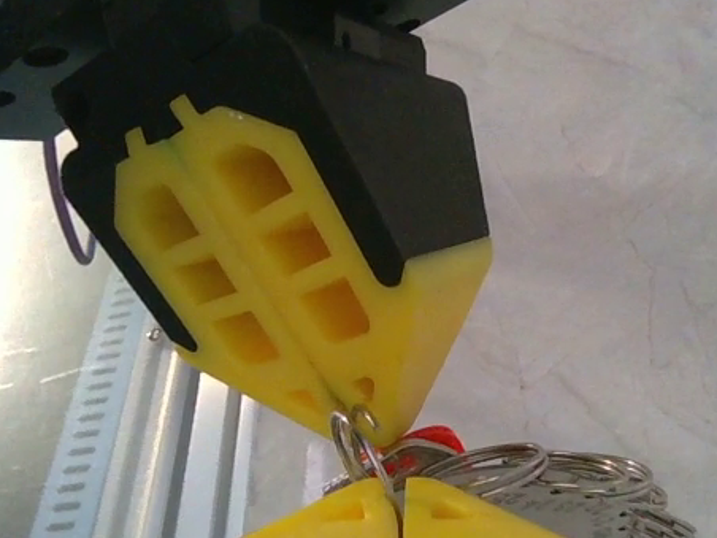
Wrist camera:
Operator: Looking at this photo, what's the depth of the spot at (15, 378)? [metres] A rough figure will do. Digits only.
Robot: 0.43
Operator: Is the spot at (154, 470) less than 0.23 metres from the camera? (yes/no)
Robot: No.
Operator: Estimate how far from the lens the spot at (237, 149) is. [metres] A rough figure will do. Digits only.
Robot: 0.09
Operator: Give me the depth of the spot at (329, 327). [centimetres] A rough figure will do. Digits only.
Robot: 10
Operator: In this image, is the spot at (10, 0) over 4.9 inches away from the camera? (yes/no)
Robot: No.
